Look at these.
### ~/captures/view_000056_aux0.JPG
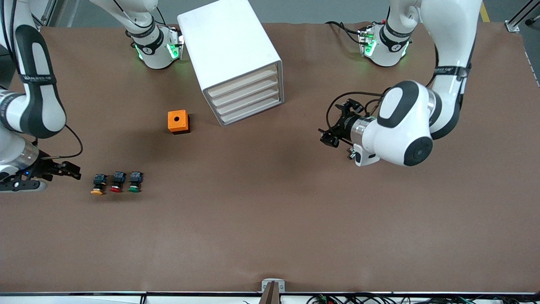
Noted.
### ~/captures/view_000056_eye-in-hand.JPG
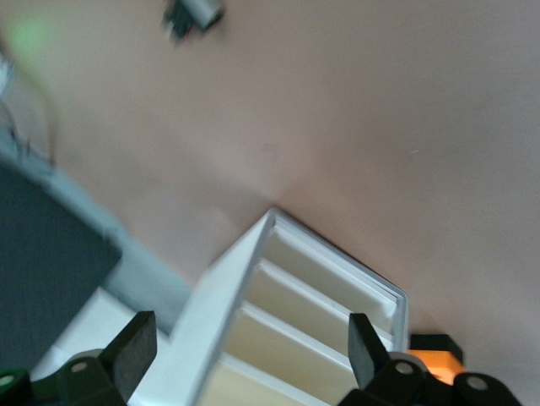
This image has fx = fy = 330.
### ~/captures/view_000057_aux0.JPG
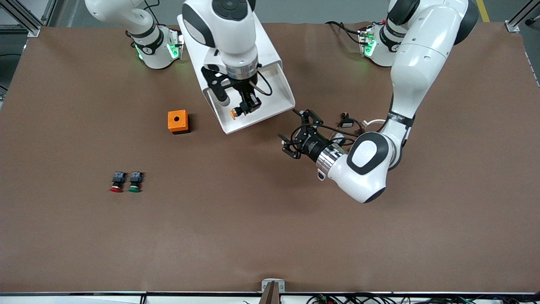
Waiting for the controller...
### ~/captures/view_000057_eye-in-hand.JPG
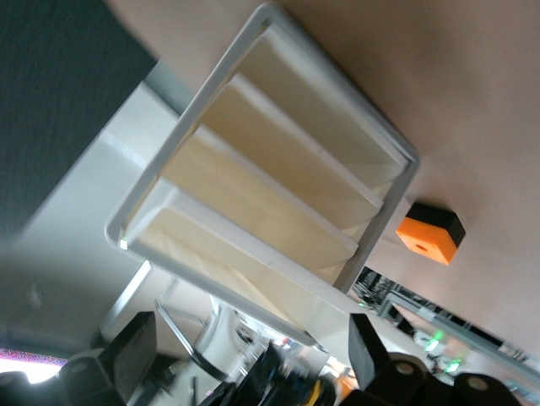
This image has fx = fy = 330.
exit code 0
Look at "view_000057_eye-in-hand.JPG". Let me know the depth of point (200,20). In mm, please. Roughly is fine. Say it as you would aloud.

Four hundred seventy-four millimetres

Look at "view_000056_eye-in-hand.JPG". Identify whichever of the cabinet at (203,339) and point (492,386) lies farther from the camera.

The cabinet at (203,339)

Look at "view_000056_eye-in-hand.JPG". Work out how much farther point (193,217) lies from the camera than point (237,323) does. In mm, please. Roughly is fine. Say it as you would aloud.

One hundred ninety-nine millimetres

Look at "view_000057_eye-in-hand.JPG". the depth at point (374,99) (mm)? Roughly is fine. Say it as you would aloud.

Three hundred ninety-four millimetres

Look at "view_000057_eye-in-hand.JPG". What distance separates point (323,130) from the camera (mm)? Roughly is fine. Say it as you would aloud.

Four hundred twenty-six millimetres

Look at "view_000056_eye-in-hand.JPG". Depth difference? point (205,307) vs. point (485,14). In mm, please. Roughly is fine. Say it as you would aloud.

Two hundred seventy-nine millimetres

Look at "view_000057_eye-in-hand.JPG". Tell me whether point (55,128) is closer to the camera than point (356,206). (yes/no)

No

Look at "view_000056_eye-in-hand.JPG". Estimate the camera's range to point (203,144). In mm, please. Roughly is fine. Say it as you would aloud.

Four hundred sixty-four millimetres

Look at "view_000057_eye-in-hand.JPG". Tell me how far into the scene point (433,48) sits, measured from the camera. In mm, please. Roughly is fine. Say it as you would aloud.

Two hundred seventy-nine millimetres

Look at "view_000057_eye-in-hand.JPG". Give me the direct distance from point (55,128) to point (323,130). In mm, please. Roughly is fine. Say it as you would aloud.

Two thousand six hundred eight millimetres

